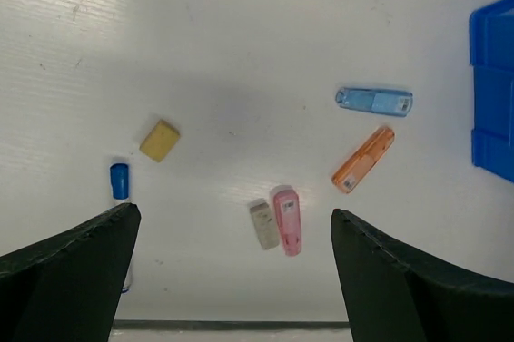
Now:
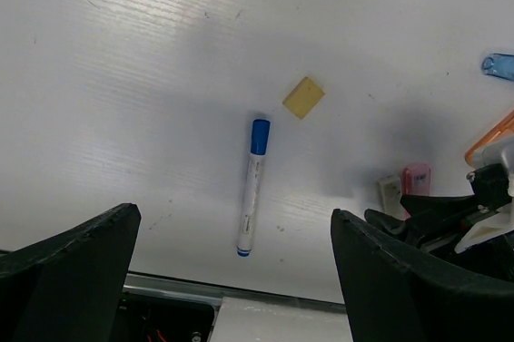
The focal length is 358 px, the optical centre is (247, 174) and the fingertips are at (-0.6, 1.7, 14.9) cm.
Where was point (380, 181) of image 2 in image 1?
[251, 211]
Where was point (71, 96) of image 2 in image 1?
out of view
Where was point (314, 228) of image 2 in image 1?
[195, 258]
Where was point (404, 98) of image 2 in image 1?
[265, 133]
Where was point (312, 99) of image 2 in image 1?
[168, 143]
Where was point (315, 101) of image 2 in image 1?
[171, 144]
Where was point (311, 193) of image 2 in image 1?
[185, 227]
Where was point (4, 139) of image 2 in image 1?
out of view
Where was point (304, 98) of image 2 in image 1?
[159, 143]
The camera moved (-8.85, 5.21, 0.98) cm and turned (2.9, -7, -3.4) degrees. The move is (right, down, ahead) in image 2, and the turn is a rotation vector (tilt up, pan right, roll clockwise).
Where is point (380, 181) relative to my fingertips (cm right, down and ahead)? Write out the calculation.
Match in image 1: (251, 211)
Lens distortion: small
With the camera's turn undone = (251, 211) rotated by (-2.9, 7, 3.4) degrees = (292, 231)
Shift in x = 292 − 380 = -88 px
Pixels from centre = 292 − 247 = 45 px
Depth = (focal length × move right − pixels from centre × move ahead) / shift = (358 × (-8.85) − 45 × 0.98) / (-88) = (-3168.3 − 44.1) / (-88) = -3212.4 / (-88) = 36.5 cm
Right of the camera = (x − centre x) × depth / focal length = (380 − 247) × 36.5 / 358 = 13.6 cm
Down from the camera = (y − centre y) × depth / focal length = (181 − 174) × 36.5 / 358 = 0.7 cm
Offset = (right, down, depth) − fingertips = (13.6, 0.7, 36.5) − (-0.6, 1.7, 14.9) = (14.2, -1.0, 21.6) cm
Between the fingers? no
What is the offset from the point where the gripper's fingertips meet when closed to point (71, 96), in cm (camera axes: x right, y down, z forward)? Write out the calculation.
Match in image 1: out of view, so can't triangulate
Depth by eye ≈ 30.3 cm
Right of the camera = (x − centre x) × depth / focal length = (71 − 247) × 30.3 / 358 = -14.9 cm
Down from the camera = (y − centre y) × depth / focal length = (96 − 174) × 30.3 / 358 = -6.6 cm
Offset = (right, down, depth) − fingertips = (-14.9, -6.6, 30.3) − (-0.6, 1.7, 14.9) = (-14.3, -8.3, 15.4) cm
Between the fingers? no
